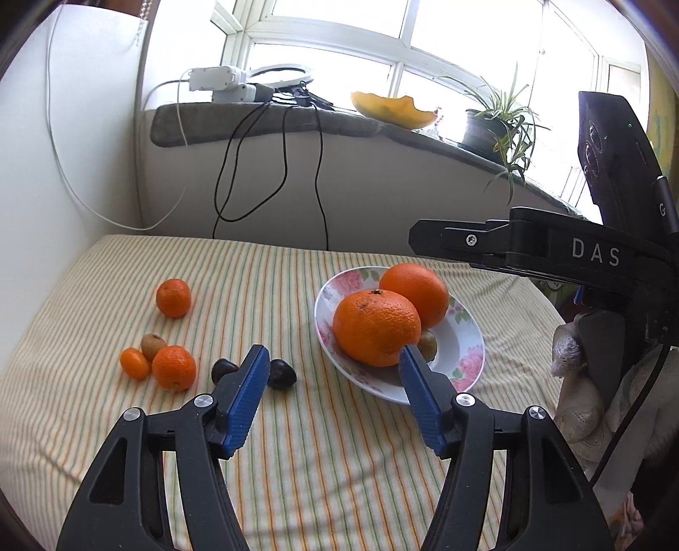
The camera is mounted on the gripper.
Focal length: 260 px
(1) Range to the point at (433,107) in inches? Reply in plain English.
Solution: Judging by eye, the point at (433,107) is 39.6 inches from the camera.
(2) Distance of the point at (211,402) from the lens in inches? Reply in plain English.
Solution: The z-distance from the camera to the point at (211,402) is 2.9 inches.
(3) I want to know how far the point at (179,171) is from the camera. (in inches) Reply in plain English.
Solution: Looking through the camera, the point at (179,171) is about 15.2 inches away.
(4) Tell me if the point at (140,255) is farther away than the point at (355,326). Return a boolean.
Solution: True
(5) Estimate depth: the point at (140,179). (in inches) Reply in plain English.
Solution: From the viewpoint of this photo, the point at (140,179) is 15.1 inches away.
